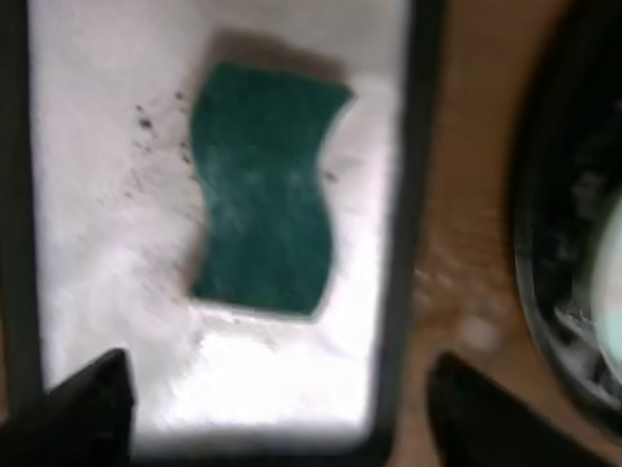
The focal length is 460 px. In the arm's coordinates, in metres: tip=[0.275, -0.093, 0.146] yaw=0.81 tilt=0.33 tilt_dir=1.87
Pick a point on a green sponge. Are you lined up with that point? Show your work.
Green sponge: at (265, 190)
Spot straight below the gripper: (237, 240)
Error right in the picture ≈ 0.013 m
Error up in the picture ≈ 0.023 m
Picture right, in the arm's axes = (cos(yaw), sin(yaw)) = (cos(0.81), sin(0.81)) = (0.689, 0.724)
Picture up, in the arm's axes = (-sin(yaw), cos(yaw)) = (-0.724, 0.689)
Move = error right * picture right + error up * picture up = 0.013 * (0.689, 0.724) + 0.023 * (-0.724, 0.689) = (-0.008, 0.025) m
Target = tip + move = (0.275, -0.093) + (-0.008, 0.025) = (0.267, -0.068) m
Length of the move = sqrt((-0.008)^2 + 0.025^2) = 0.026 m
Lined up (within 0.02 m)? 0.026 >= 0.02, so no
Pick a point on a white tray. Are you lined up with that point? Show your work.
White tray: at (108, 241)
Spot straight below the gripper: (237, 240)
Error right in the picture ≈ -0.061 m
Error up in the picture ≈ -0.003 m
Picture right, in the arm's axes = (cos(yaw), sin(yaw)) = (cos(0.81), sin(0.81)) = (0.689, 0.724)
Picture up, in the arm's axes = (-sin(yaw), cos(yaw)) = (-0.724, 0.689)
Move = error right * picture right + error up * picture up = -0.061 * (0.689, 0.724) + (-0.003) * (-0.724, 0.689) = (-0.040, -0.046) m
Target = tip + move = (0.275, -0.093) + (-0.040, -0.046) = (0.235, -0.139) m
Length of the move = sqrt((-0.040)^2 + (-0.046)^2) = 0.061 m
Lined up (within 0.02 m)? 0.061 >= 0.02, so no
